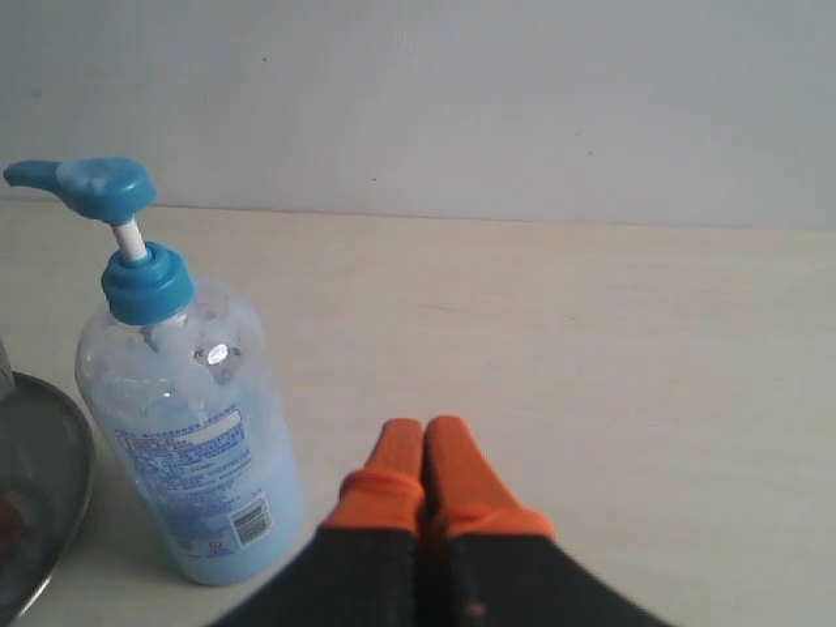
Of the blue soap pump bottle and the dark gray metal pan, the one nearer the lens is the blue soap pump bottle.
